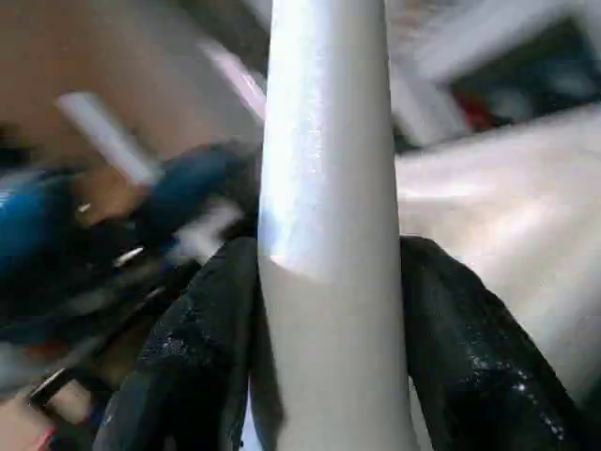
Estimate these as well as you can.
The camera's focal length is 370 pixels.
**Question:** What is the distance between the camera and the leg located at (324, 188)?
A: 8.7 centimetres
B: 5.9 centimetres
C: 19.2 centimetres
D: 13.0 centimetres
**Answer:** A

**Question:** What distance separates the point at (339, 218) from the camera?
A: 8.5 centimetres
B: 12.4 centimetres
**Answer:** A

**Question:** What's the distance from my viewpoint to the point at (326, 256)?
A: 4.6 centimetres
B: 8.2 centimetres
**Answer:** B

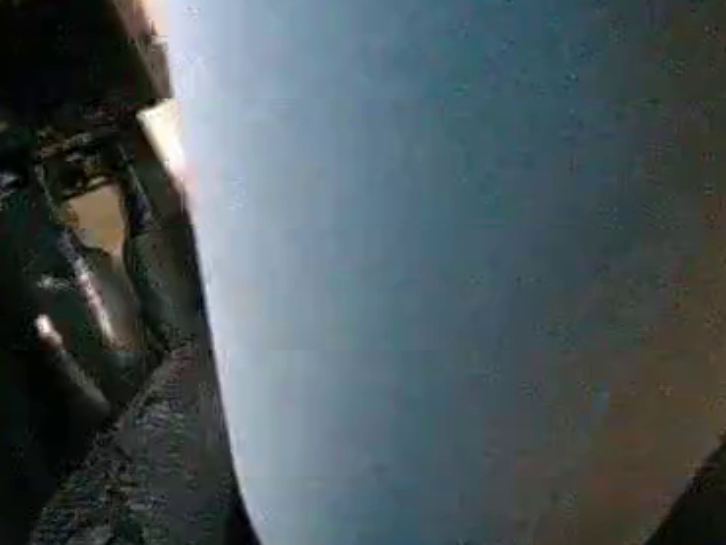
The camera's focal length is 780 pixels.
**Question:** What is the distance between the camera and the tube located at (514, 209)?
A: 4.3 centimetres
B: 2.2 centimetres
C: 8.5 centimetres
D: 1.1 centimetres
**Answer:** A

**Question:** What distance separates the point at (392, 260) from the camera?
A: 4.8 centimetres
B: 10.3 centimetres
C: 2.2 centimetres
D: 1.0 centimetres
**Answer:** A

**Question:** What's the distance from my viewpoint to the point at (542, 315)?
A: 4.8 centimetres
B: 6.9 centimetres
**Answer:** A

